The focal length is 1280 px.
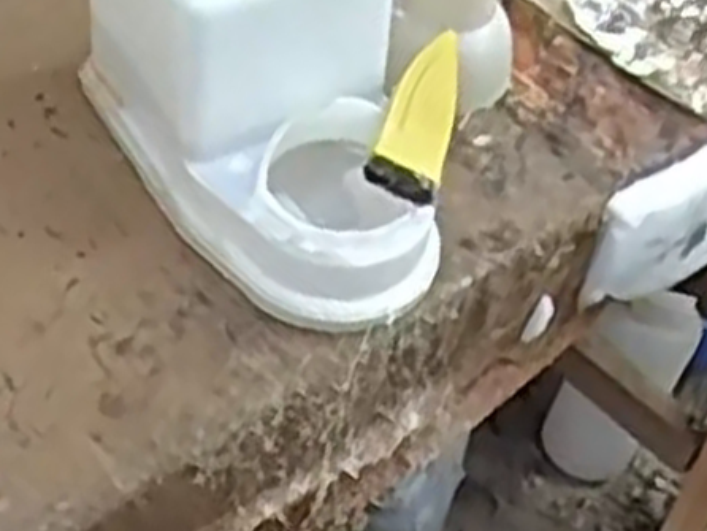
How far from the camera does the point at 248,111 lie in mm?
525

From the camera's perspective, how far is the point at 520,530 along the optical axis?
1243 mm

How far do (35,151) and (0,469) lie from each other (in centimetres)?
17.7

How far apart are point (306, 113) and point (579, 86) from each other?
6.91 inches

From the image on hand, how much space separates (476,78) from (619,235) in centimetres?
10.1

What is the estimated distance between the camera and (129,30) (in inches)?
21.85

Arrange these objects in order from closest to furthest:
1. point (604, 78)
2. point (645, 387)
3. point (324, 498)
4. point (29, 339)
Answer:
point (29, 339)
point (324, 498)
point (604, 78)
point (645, 387)

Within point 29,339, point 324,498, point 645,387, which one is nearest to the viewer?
point 29,339

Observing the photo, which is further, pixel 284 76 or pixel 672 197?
pixel 672 197

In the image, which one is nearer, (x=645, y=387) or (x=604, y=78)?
(x=604, y=78)

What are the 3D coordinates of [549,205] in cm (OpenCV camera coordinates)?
(8.8, -2.7, 59.0)

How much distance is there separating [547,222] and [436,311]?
0.244ft

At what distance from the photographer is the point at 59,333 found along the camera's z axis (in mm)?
519

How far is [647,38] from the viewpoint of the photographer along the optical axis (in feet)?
2.185

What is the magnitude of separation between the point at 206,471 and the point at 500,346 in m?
0.193

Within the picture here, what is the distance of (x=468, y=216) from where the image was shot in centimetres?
58.0

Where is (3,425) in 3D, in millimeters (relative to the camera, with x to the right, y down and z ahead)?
(-135, 62, 485)

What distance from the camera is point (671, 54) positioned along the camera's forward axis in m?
0.654

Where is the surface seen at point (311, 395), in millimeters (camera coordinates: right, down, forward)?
(-17, 52, 516)

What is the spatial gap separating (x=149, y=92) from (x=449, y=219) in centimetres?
14.5

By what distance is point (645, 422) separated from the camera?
1.160 metres

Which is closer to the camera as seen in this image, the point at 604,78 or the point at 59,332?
the point at 59,332

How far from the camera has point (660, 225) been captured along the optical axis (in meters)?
0.614
